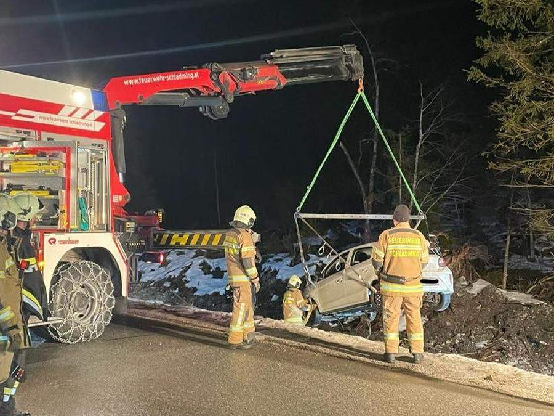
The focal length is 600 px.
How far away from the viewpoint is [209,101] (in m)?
9.58

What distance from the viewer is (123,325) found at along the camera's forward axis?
918 cm

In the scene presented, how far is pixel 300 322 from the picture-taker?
1178cm

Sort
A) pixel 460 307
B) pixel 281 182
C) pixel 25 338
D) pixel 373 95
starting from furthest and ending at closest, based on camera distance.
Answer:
pixel 281 182 → pixel 373 95 → pixel 460 307 → pixel 25 338

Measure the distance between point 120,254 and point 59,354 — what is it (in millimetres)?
1642

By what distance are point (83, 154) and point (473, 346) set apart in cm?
1023

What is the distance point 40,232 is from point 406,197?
17142 millimetres

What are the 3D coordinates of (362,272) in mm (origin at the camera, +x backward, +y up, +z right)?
(-11163, -1206, 1590)

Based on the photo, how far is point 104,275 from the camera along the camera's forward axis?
25.9 ft

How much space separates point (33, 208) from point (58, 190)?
2821mm

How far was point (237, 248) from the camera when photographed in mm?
7797

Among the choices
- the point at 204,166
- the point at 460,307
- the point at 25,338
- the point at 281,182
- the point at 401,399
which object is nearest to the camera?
the point at 25,338

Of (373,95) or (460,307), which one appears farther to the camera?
(373,95)

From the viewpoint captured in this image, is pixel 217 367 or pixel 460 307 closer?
pixel 217 367

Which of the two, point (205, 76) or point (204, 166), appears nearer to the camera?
point (205, 76)

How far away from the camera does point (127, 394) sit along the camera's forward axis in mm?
5539

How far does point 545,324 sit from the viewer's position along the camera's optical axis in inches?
566

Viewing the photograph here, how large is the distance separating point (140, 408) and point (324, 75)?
6.13m

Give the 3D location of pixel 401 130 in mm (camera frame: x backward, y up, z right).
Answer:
(-23025, 2983, 4766)

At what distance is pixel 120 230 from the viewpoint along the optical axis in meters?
8.63

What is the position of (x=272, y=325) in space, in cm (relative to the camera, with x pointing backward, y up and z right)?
(-913, -180, -6)

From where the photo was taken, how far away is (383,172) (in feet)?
81.2

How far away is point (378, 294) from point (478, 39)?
19.9 ft
